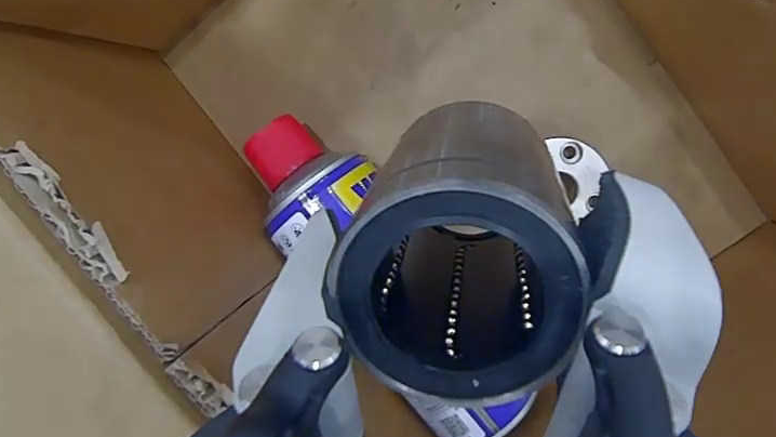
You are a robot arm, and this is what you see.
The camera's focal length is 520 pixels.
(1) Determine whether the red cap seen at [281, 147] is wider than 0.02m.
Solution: yes
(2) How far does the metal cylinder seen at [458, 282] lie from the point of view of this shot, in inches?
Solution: about 5.1in
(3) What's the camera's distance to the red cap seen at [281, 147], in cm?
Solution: about 25.7cm
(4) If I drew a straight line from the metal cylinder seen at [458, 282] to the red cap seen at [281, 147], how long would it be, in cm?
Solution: about 16.1cm
